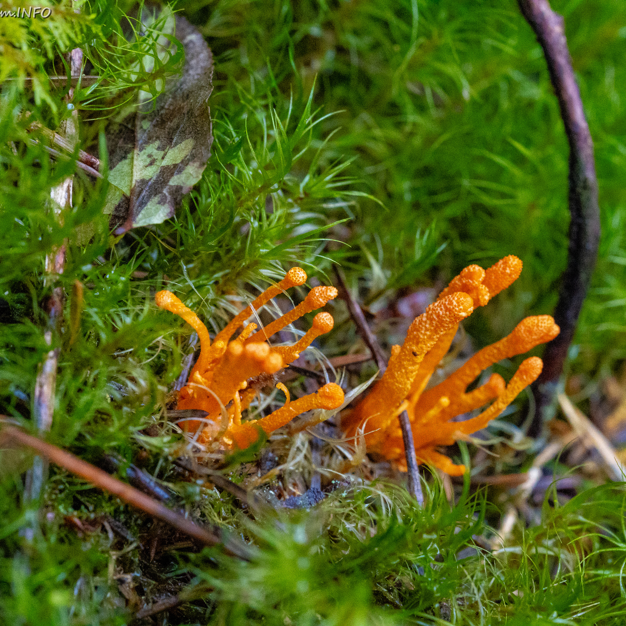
the depth at the mottled leaf? Answer: 148 mm.
Work out whether the thin brown stick near <54, 299> or the orange club fungus near <453, 388> is the more distant one. Answer: The orange club fungus.
Checking: how far is the spot at <361, 273> from my camera right now? Answer: 171 mm.
